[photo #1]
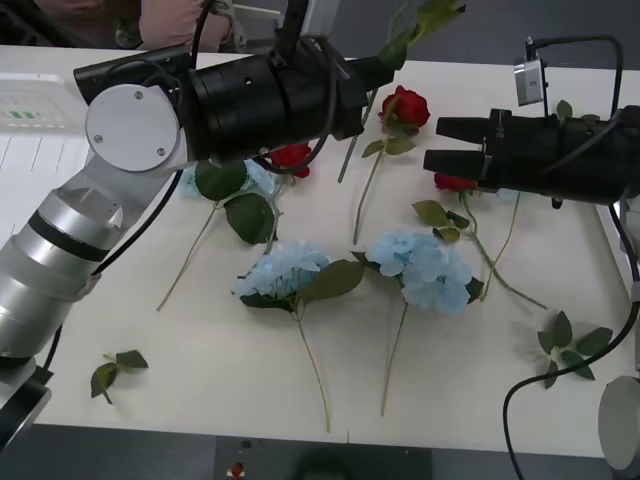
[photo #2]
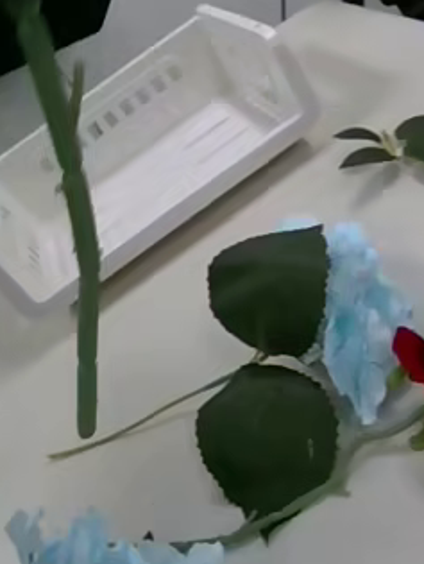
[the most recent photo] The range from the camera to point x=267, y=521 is 41.9 centimeters.
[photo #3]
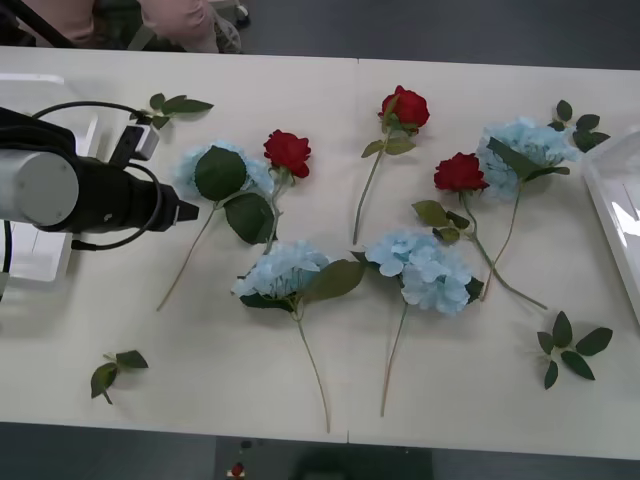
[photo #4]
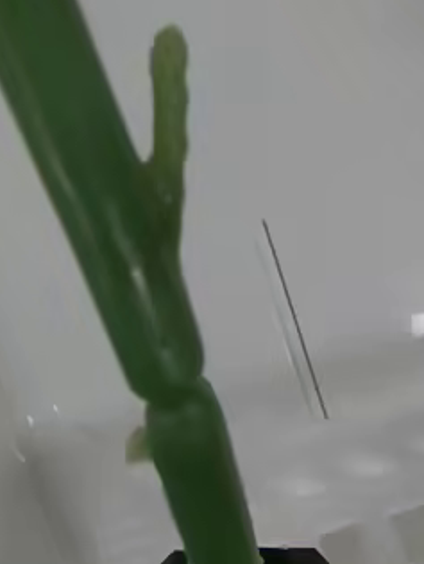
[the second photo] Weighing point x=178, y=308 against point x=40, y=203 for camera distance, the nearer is point x=178, y=308.
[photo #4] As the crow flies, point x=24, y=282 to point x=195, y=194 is 6.0 centimeters.
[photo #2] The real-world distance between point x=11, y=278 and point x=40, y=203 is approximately 24.5 centimeters.
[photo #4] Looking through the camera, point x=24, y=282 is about 22.1 centimeters away.
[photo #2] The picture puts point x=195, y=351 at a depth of 57.8 centimeters.
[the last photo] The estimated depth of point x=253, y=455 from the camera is 24.9 centimeters.
